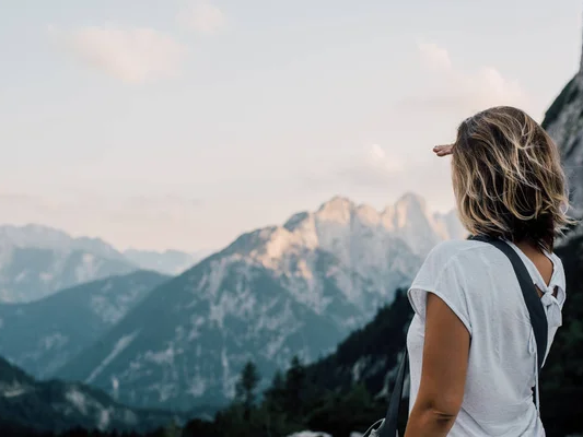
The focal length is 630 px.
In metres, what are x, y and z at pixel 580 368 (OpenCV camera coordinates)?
(19.58, 10.20, 43.04)

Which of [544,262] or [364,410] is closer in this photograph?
[544,262]

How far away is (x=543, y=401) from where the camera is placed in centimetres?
3519

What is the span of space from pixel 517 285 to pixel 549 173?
0.65 metres

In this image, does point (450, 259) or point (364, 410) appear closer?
point (450, 259)

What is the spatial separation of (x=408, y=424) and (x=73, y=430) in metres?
78.9

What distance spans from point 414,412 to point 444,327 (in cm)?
44

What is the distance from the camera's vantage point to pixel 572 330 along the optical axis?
54777 mm

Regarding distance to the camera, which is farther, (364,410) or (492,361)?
(364,410)

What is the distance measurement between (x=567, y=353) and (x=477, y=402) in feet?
172

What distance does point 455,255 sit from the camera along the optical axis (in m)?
3.04

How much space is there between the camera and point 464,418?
10.3ft

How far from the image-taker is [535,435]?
332 cm

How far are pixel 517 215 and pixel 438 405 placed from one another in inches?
40.8

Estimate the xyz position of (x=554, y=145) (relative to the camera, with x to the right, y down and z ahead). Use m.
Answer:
(1.43, -0.40, 3.45)

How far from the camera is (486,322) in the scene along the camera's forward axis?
3.03 metres

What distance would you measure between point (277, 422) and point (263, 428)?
4.27 meters

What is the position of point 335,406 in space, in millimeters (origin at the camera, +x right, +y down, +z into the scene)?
(4383, 18903, 63303)

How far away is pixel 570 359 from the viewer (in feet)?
155

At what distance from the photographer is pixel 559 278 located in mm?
3482

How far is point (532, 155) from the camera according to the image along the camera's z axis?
129 inches
